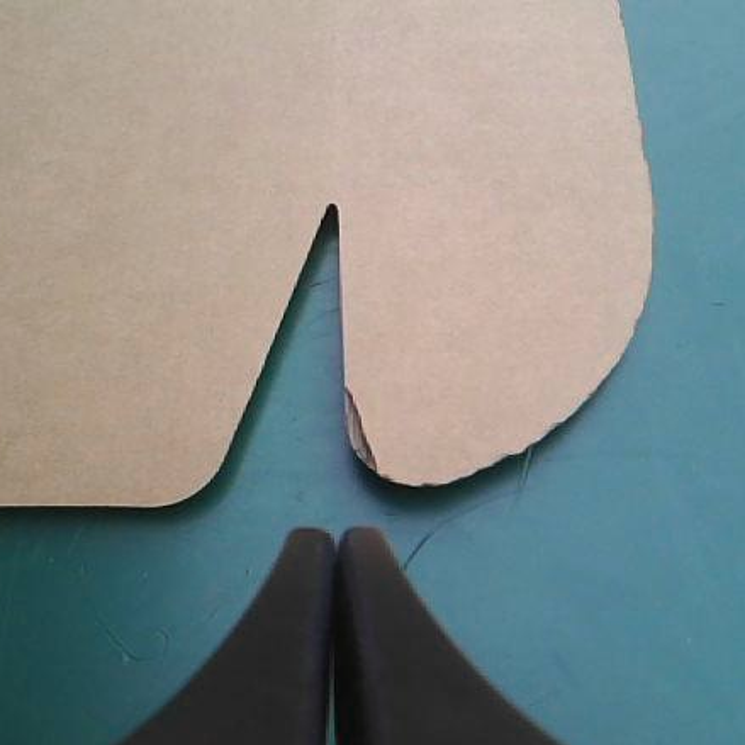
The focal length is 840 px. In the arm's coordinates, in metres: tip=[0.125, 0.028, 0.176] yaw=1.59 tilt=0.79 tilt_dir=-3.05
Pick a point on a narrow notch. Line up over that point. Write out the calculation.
Narrow notch: pixel (333, 212)
Spot straight below the gripper: (353, 652)
Error right in the picture ≈ -0.007 m
Error up in the picture ≈ 0.128 m
Picture right, in the arm's axes = (cos(yaw), sin(yaw)) = (cos(1.59), sin(1.59)) = (-0.019, 1.000)
Picture up, in the arm's axes = (-sin(yaw), cos(yaw)) = (-1.000, -0.019)
Move = error right * picture right + error up * picture up = -0.007 * (-0.019, 1.000) + 0.128 * (-1.000, -0.019) = (-0.128, -0.009) m
Goal = tip + move = (0.125, 0.028) + (-0.128, -0.009) = (-0.003, 0.019) m
Length of the move = sqrt((-0.128)^2 + (-0.009)^2) = 0.128 m
Lined up before moving (within 0.02 m)? 0.128 >= 0.02, so no
